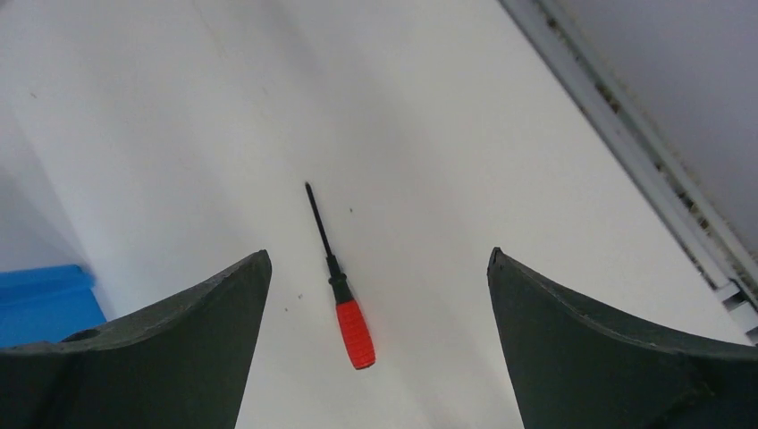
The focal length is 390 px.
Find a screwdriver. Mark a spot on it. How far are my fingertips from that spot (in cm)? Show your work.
Where the fingertips would meet: pixel (378, 258), depth ≈ 14.9 cm
Screwdriver: pixel (342, 293), depth ≈ 33.6 cm
Ahead = object depth - fingertip depth = 33.6 - 14.9 = 18.7 cm
Right of the fingertips ≈ -3.3 cm
Down from the fingertips ≈ 5.2 cm
Straight-line distance = √(ahead² + right² + down²) = √(18.7² + (-3.3)² + 5.2²) = 19.7 cm
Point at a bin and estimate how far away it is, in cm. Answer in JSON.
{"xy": [45, 299], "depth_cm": 33.3}
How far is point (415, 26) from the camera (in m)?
0.333
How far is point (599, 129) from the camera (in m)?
0.340
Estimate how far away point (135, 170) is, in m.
0.376
